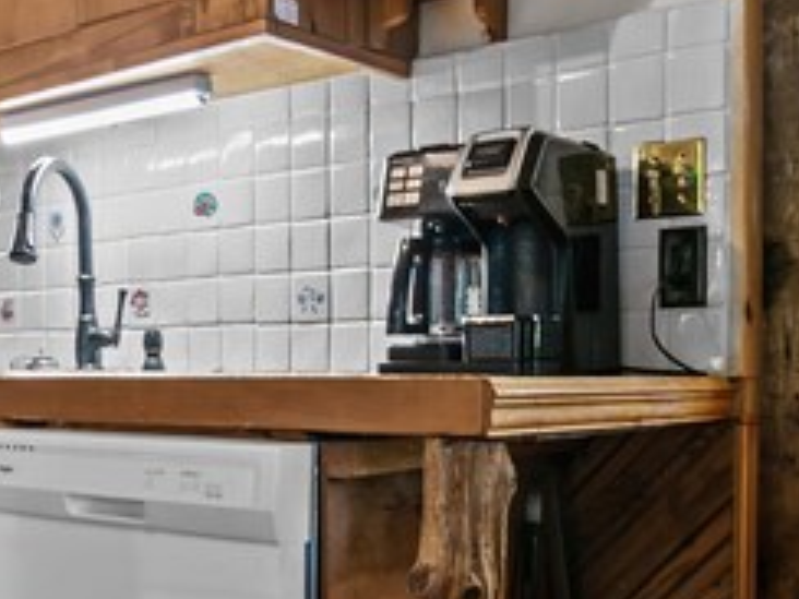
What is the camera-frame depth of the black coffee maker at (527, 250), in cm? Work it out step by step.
Opposite edges: (533, 128), (535, 374)
Real size across the line of sight: about 35.5 cm
Size in the image = sqrt((535 - 533)^2 + (374 - 128)^2) = 246 px
Focal length: about 1190 px
Distance = focal length * real size / size in the image = 1190 * 35.5 / 246 = 171.7 cm
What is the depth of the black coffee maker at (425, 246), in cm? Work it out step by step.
Opposite edges: (429, 145), (431, 371)
Real size across the line of sight: about 36.1 cm
Size in the image = sqrt((431 - 429)^2 + (371 - 145)^2) = 226 px
Distance = focal length * real size / size in the image = 1190 * 36.1 / 226 = 190.1 cm
